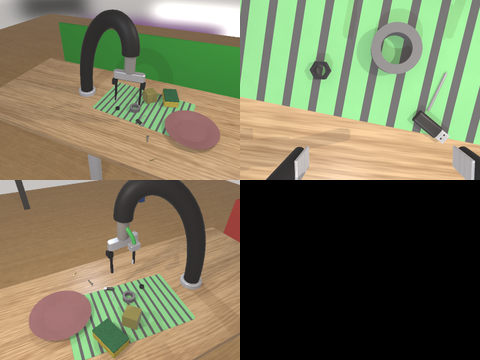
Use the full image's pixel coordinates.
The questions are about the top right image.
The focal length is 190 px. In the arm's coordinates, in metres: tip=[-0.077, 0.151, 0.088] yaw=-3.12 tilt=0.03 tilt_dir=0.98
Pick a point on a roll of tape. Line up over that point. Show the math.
Roll of tape: pixel (410, 39)
Spot straight below the gripper: (374, 117)
Gap right in the picture: about 0.035 m
Gap up in the picture: about 0.085 m
Picture right, in the arm's axes = (cos(yaw), sin(yaw)) = (cos(-3.12), sin(-3.12)) = (-1.000, -0.022)
Picture up, in the arm's axes = (-sin(yaw), cos(yaw)) = (0.022, -1.000)
Move = gap right * picture right + gap up * picture up = 0.035 * (-1.000, -0.022) + 0.085 * (0.022, -1.000) = (-0.033, -0.086) m
New position = tip + move = (-0.077, 0.151) + (-0.033, -0.086) = (-0.110, 0.065) m
Length of the move = sqrt((-0.033)^2 + (-0.086)^2) = 0.092 m
Already lined up (within 0.02 m)? 0.092 >= 0.02, so no
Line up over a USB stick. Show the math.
USB stick: pixel (430, 126)
Spot straight below the gripper: (374, 117)
Gap right in the picture: about 0.060 m
Gap up in the picture: about -0.008 m
Picture right, in the arm's axes = (cos(yaw), sin(yaw)) = (cos(-3.12), sin(-3.12)) = (-1.000, -0.022)
Picture up, in the arm's axes = (-sin(yaw), cos(yaw)) = (0.022, -1.000)
Move = gap right * picture right + gap up * picture up = 0.060 * (-1.000, -0.022) + (-0.008) * (0.022, -1.000) = (-0.060, 0.007) m
New position = tip + move = (-0.077, 0.151) + (-0.060, 0.007) = (-0.137, 0.158) m
Length of the move = sqrt((-0.060)^2 + 0.007^2) = 0.060 m
Already lined up (within 0.02 m)? 0.060 >= 0.02, so no
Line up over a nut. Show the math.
Nut: pixel (314, 70)
Spot straight below the gripper: (374, 117)
Gap right in the picture: about -0.067 m
Gap up in the picture: about 0.054 m
Picture right, in the arm's axes = (cos(yaw), sin(yaw)) = (cos(-3.12), sin(-3.12)) = (-1.000, -0.022)
Picture up, in the arm's axes = (-sin(yaw), cos(yaw)) = (0.022, -1.000)
Move = gap right * picture right + gap up * picture up = -0.067 * (-1.000, -0.022) + 0.054 * (0.022, -1.000) = (0.068, -0.053) m
New position = tip + move = (-0.077, 0.151) + (0.068, -0.053) = (-0.009, 0.098) m
Length of the move = sqrt(0.068^2 + (-0.053)^2) = 0.086 m
Already lined up (within 0.02 m)? 0.086 >= 0.02, so no
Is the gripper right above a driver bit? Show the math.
Driver bit: pixel (437, 91)
Spot straight below the gripper: (374, 117)
Gap right in the picture: about 0.069 m
Gap up in the picture: about 0.031 m
Picture right, in the arm's axes = (cos(yaw), sin(yaw)) = (cos(-3.12), sin(-3.12)) = (-1.000, -0.022)
Picture up, in the arm's axes = (-sin(yaw), cos(yaw)) = (0.022, -1.000)
Move = gap right * picture right + gap up * picture up = 0.069 * (-1.000, -0.022) + 0.031 * (0.022, -1.000) = (-0.068, -0.033) m
New position = tip + move = (-0.077, 0.151) + (-0.068, -0.033) = (-0.145, 0.118) m
Length of the move = sqrt((-0.068)^2 + (-0.033)^2) = 0.076 m
Lined up (within 0.02 m)? 0.076 >= 0.02, so no
